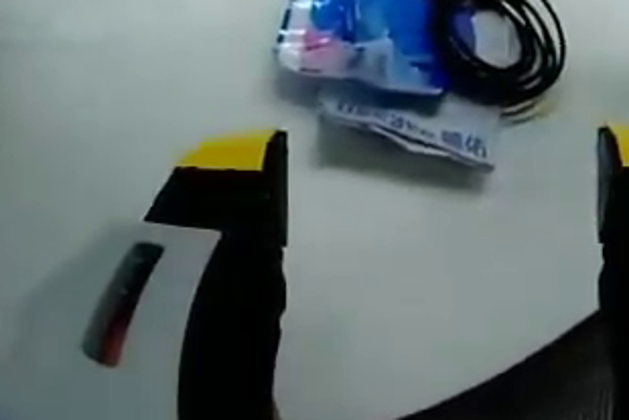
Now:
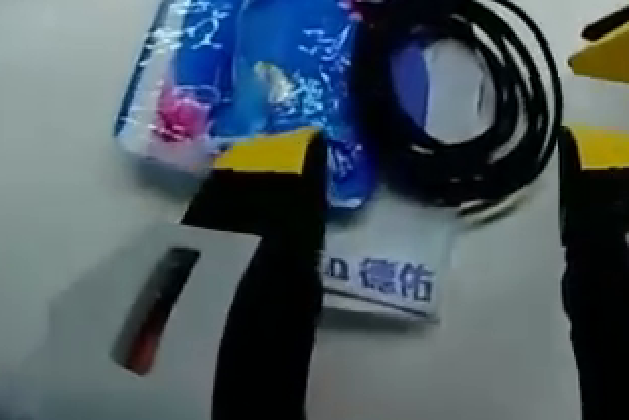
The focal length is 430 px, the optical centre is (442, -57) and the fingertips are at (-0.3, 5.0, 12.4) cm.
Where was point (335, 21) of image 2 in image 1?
out of view
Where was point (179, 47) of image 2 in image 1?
[313, 9]
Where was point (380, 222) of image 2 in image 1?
[451, 112]
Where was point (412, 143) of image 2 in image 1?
[469, 66]
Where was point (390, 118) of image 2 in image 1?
[453, 52]
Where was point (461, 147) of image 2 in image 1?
[500, 71]
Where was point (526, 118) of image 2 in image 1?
[541, 56]
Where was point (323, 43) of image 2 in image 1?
[406, 9]
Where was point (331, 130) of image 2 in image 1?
[417, 58]
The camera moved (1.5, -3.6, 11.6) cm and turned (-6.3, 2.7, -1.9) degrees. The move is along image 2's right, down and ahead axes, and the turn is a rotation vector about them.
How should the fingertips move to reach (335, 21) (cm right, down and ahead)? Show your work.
Same point in image 1: out of view, so can't triangulate
Estimated depth ≈ 20.5 cm
Right of the camera ≈ -5.3 cm
Down from the camera ≈ 3.8 cm
Offset = (right, down, depth) − fingertips = (-5.3, 3.8, 20.5) − (-0.3, 5.0, 12.4) = (-5.0, -1.2, 8.1) cm
Is that point where the fingertips would close? no
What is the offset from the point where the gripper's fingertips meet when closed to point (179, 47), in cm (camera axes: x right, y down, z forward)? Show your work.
Same point in image 1: (313, 9)
Lens distortion: too large to triangulate
Estimated depth ≈ 15.7 cm
Right of the camera ≈ -11.4 cm
Down from the camera ≈ 4.5 cm
Offset = (right, down, depth) − fingertips = (-11.4, 4.5, 15.7) − (-0.3, 5.0, 12.4) = (-11.1, -0.5, 3.3) cm
Is that point where the fingertips would close? no
